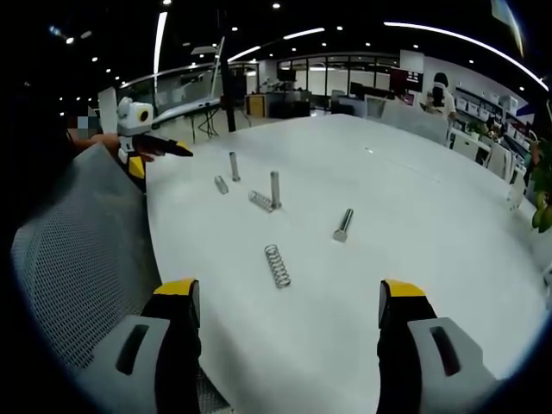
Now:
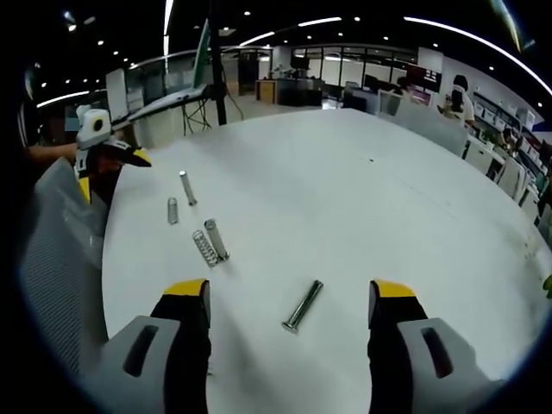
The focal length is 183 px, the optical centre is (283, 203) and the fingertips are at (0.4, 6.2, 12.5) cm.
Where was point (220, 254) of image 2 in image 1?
[275, 201]
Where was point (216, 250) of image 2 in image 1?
[272, 199]
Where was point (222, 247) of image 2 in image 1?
[278, 196]
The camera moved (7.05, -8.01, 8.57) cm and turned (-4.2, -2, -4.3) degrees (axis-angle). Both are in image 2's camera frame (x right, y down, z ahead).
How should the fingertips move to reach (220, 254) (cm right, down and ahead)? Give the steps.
In image 1: (275, 201)
Lens distortion: small
With the camera's turn undone = (275, 201) rotated by (4.2, 2, 4.3) degrees = (282, 187)
Disparity in y = 187 - 254 = -67 px
Pixels from centre = 187 - 203 = -16 px
Depth = (focal length * move down - pixels from centre * move ahead) / disparity = (183 * (-8.01) - (-16) * 8.57) / (-67) = (-1465.83 - (-137.12)) / (-67) = -1328.71 / (-67) = 19.8 cm
Right of the camera ~ -7.3 cm
Down from the camera ~ 5.9 cm
Offset = (right, down, depth) - fingertips = (-7.3, 5.9, 19.8) - (0.4, 6.2, 12.5) = (-7.7, -0.3, 7.3) cm
Between the fingers? no
